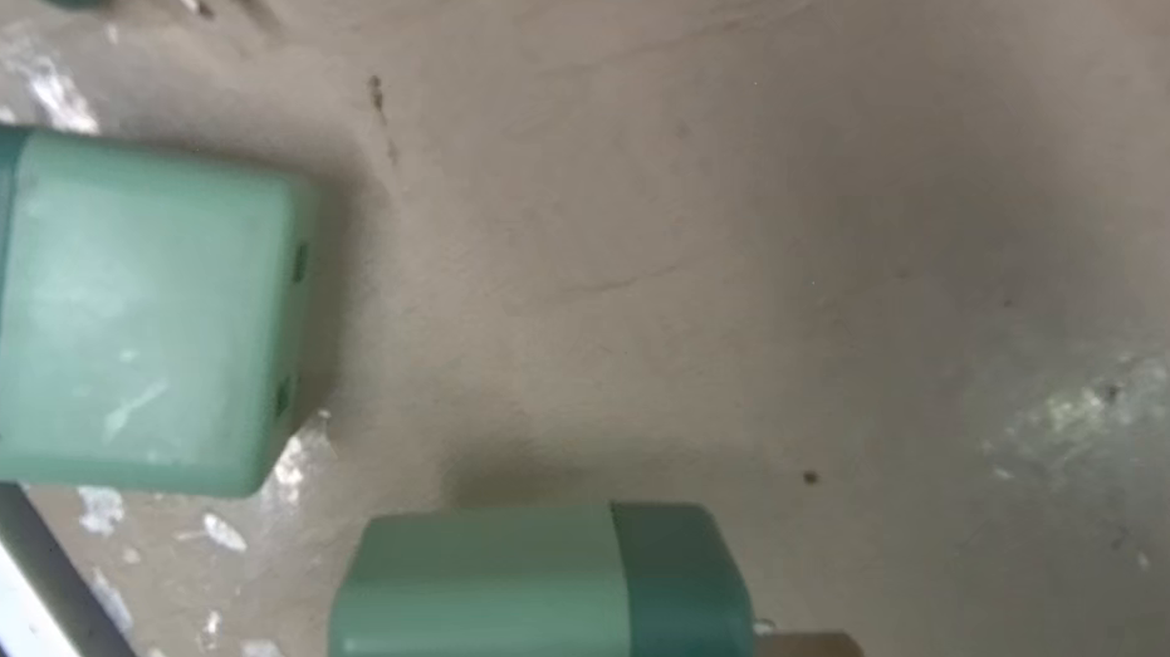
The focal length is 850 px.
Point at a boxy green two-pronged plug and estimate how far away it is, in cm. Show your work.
Position in the image: (97, 269)
Endpoints: (28, 481), (71, 134)
Size in pixels = sqrt((71 - 28)^2 + (481 - 134)^2) = 350 px
Physical size ≈ 4.0 cm
Distance = focal length * physical size / size in pixels = 850 * 4.0 / 350 = 9.7 cm
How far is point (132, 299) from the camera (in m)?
0.103
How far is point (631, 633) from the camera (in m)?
0.083
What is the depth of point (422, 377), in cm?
13.4
